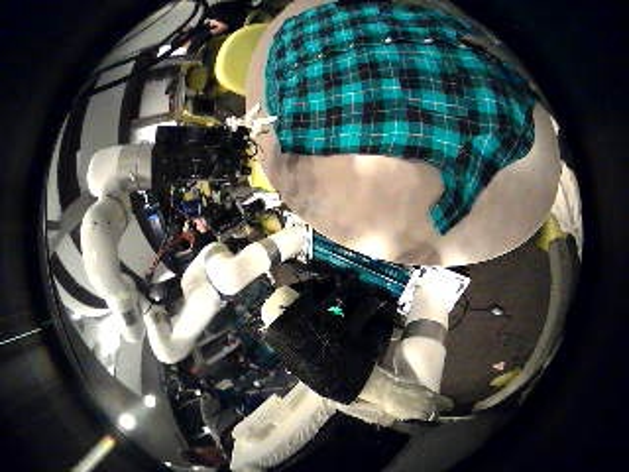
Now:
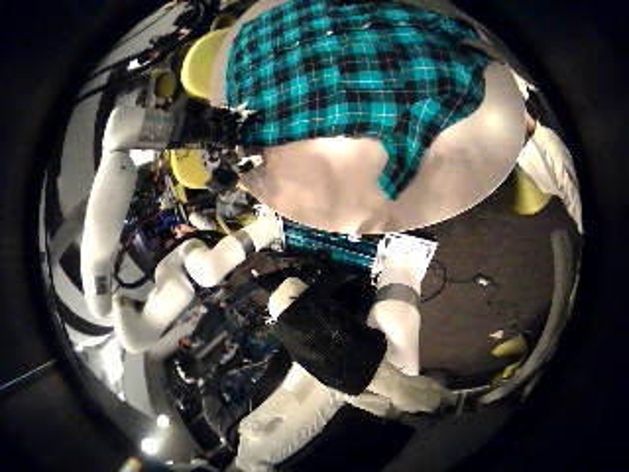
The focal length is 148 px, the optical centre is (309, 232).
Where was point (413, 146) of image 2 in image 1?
[472, 182]
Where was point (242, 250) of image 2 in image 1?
[268, 259]
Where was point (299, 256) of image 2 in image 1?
[326, 272]
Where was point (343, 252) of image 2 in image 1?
[372, 275]
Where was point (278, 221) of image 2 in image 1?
[307, 232]
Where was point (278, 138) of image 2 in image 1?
[323, 148]
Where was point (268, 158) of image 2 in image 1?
[310, 168]
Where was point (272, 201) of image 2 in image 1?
[308, 214]
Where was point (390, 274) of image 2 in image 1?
[420, 306]
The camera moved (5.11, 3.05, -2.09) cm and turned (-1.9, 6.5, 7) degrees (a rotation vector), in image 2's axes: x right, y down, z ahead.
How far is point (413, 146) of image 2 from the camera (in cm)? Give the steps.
Match in image 1: (472, 182)
Lens distortion: too large to triangulate
Estimated depth ≈ 17.9 cm
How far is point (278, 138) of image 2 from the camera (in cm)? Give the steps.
Match in image 1: (323, 148)
Lens distortion: too large to triangulate
Estimated depth ≈ 30.7 cm
